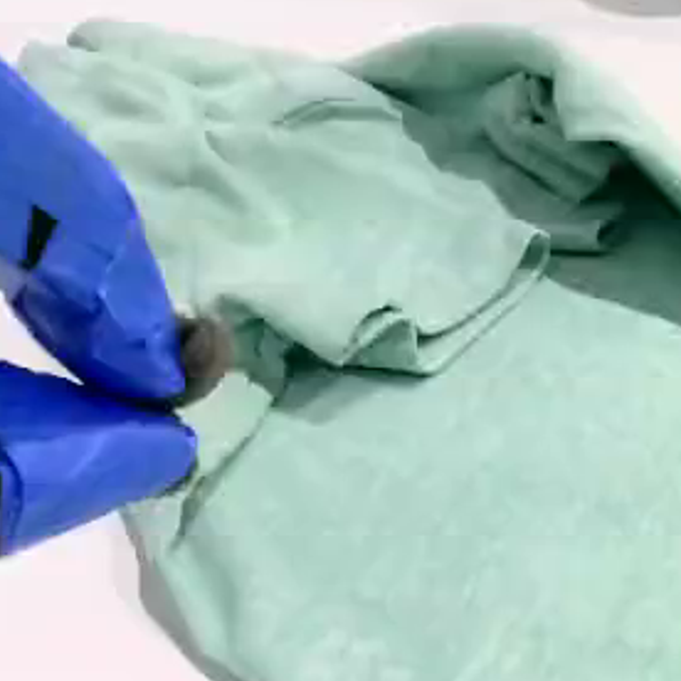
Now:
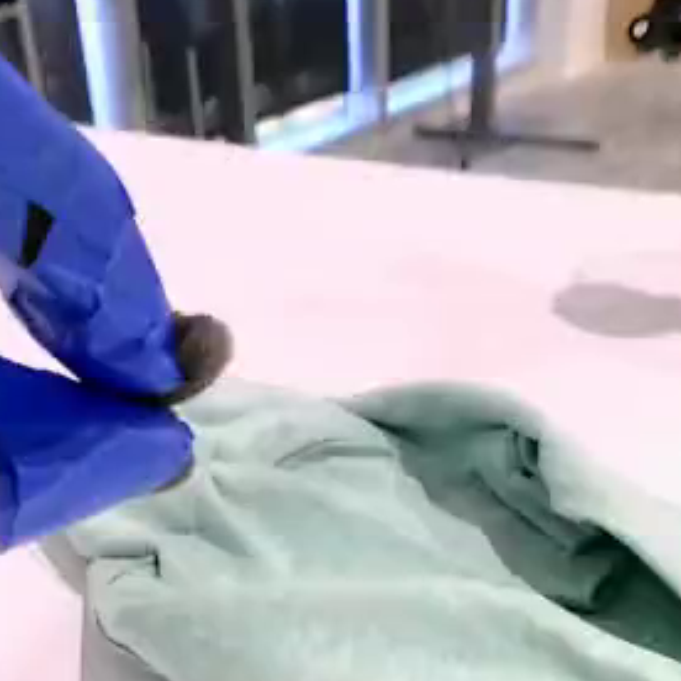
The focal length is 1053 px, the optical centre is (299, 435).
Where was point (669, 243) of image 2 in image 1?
out of view
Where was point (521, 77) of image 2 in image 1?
out of view
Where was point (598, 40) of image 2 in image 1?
out of view
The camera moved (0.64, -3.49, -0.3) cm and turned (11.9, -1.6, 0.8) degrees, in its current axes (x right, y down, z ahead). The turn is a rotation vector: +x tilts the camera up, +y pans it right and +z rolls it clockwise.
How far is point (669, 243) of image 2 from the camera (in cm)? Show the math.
Match in image 1: out of view, so can't triangulate
Depth by eye ≈ 41.4 cm
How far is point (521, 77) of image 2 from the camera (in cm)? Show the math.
Match in image 1: out of view, so can't triangulate
Depth by eye ≈ 317.6 cm
